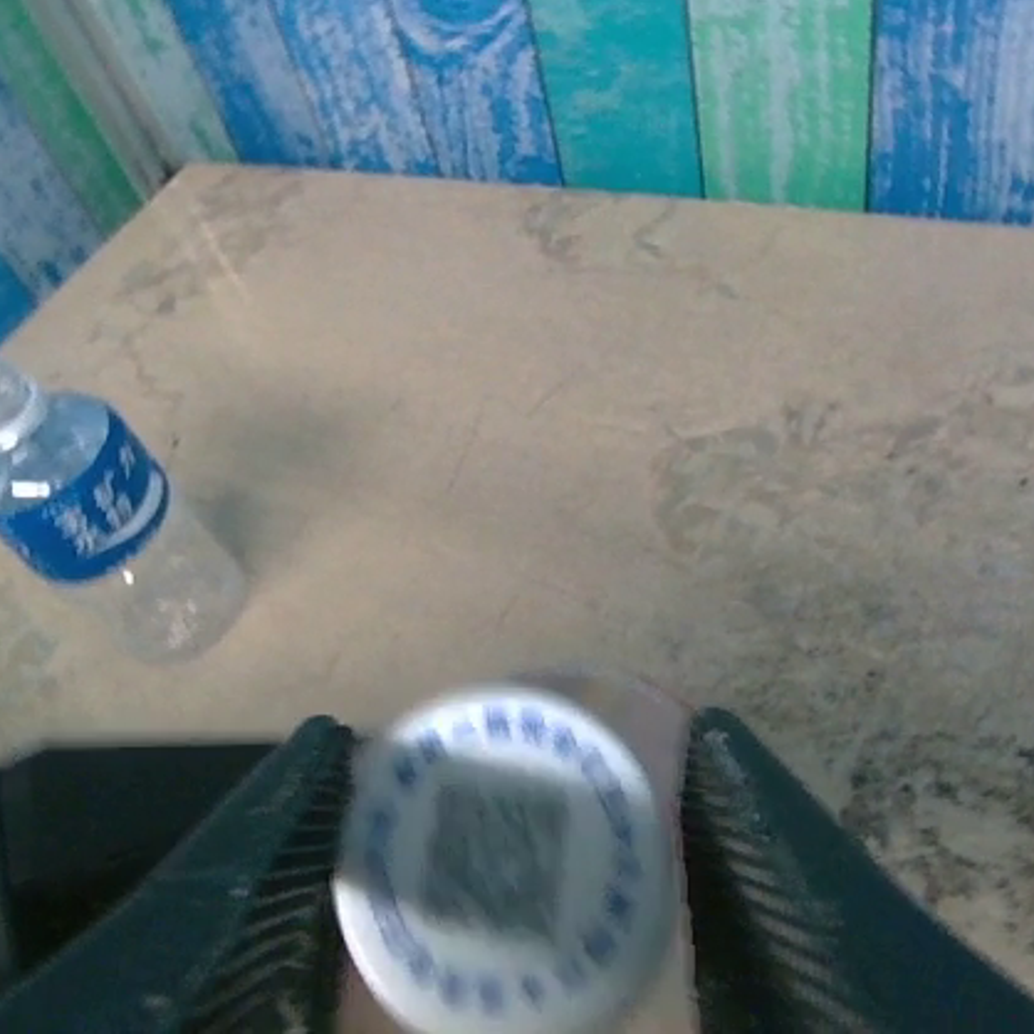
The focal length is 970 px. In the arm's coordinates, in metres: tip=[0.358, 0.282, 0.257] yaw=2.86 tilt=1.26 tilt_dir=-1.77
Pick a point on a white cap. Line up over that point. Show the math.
White cap: pixel (503, 862)
Going straight down, the gripper lands at: (517, 765)
Offset right in the image ≈ 0.000 m
Offset up in the image ≈ -0.012 m
Image right, in the arm's axes = (cos(yaw), sin(yaw)) = (cos(2.86), sin(2.86)) = (-0.961, 0.278)
Image up, in the arm's axes = (-sin(yaw), cos(yaw)) = (-0.278, -0.961)
Move = offset right × image right + offset up × image up = 0.000 × (-0.961, 0.278) + (-0.012) × (-0.278, -0.961) = (0.003, 0.012) m
Goal = tip + move = (0.358, 0.282) + (0.003, 0.012) = (0.361, 0.294) m
Distance to move = √(0.003² + 0.012²) = 0.012 m
Lined up before moving (within 0.02 m)? 0.012 < 0.02, so yes
